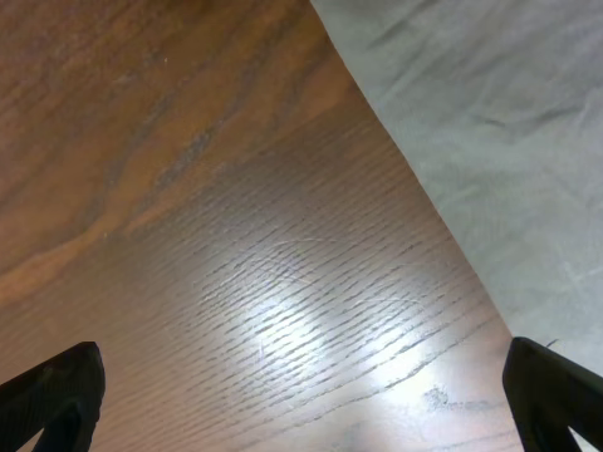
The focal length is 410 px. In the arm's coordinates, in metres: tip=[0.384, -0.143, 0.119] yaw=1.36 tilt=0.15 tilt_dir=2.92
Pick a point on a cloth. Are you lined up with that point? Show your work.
Cloth: pixel (537, 94)
Where the gripper would land: (301, 223)
Offset right in the picture: about 0.112 m
Offset up in the picture: about 0.067 m
Picture right, in the arm's axes = (cos(yaw), sin(yaw)) = (cos(1.36), sin(1.36)) = (0.209, 0.978)
Picture up, in the arm's axes = (-sin(yaw), cos(yaw)) = (-0.978, 0.209)
Move = offset right * picture right + offset up * picture up = 0.112 * (0.209, 0.978) + 0.067 * (-0.978, 0.209) = (-0.042, 0.124) m
Goal = tip + move = (0.384, -0.143) + (-0.042, 0.124) = (0.342, -0.019) m
Distance to move = sqrt((-0.042)^2 + 0.124^2) = 0.131 m
Lined up (within 0.02 m)? 0.131 >= 0.02, so no
